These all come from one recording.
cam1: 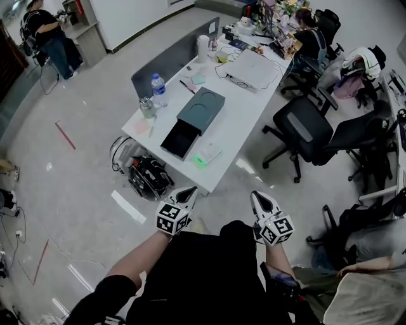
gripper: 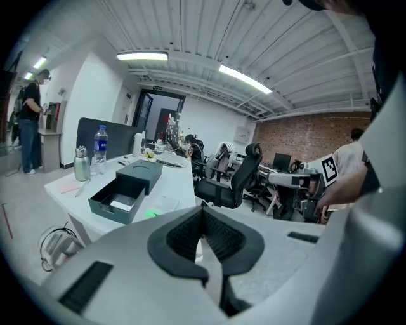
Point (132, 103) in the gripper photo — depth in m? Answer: It's about 2.91 metres away.
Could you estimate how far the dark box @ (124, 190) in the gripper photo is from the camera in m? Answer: 0.31 metres from the camera.
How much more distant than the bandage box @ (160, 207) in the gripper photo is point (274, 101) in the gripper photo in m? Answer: I'd say 2.02 metres.
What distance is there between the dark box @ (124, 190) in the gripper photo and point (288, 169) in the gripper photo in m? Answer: Straight line: 2.80 metres.
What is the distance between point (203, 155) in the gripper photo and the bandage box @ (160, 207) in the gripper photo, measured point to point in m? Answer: Around 1.71 metres.
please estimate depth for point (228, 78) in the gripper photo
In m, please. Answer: Somewhere near 2.05 metres.
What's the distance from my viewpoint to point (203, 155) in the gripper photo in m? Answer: Roughly 1.96 metres.
